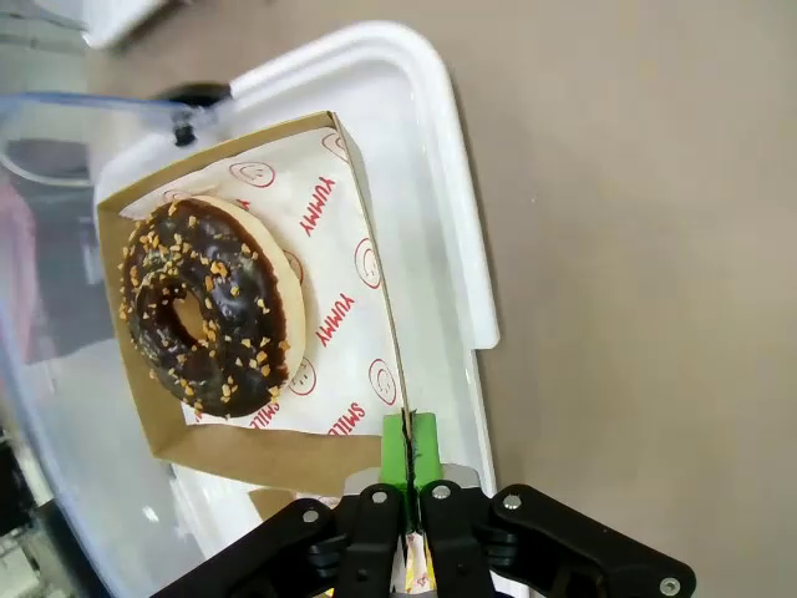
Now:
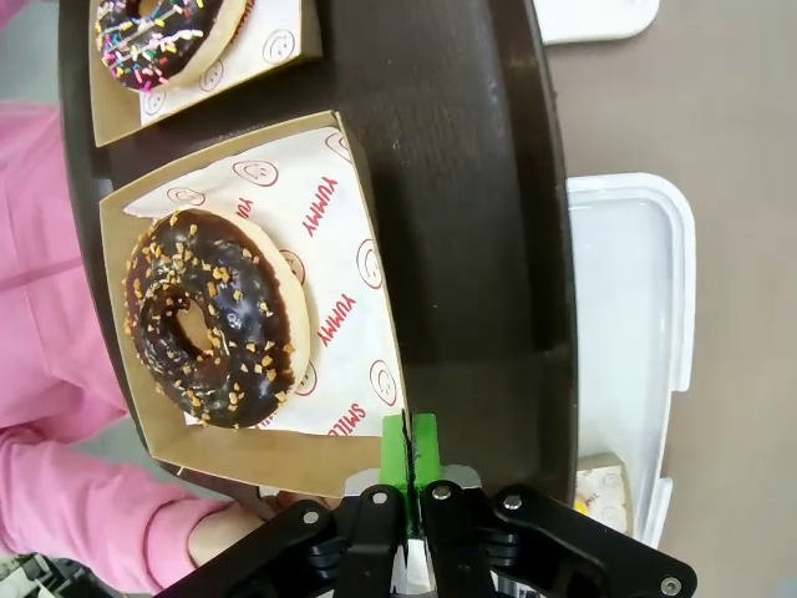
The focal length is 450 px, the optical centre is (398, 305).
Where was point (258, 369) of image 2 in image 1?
moved
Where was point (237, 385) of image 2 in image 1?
moved
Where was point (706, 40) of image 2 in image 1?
out of view
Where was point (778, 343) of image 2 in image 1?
[679, 260]
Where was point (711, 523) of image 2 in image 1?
hidden
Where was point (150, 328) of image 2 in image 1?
moved
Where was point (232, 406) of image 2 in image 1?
moved
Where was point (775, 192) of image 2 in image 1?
[603, 20]
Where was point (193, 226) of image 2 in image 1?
moved
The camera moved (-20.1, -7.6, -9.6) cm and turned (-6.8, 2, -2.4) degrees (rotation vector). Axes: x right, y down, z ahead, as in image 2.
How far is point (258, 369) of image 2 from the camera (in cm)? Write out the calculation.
Same point in image 1: it moved, so can't triangulate
Estimated depth: about 15.1 cm
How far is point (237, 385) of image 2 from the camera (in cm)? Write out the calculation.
Same point in image 1: it moved, so can't triangulate
Estimated depth: about 15.7 cm
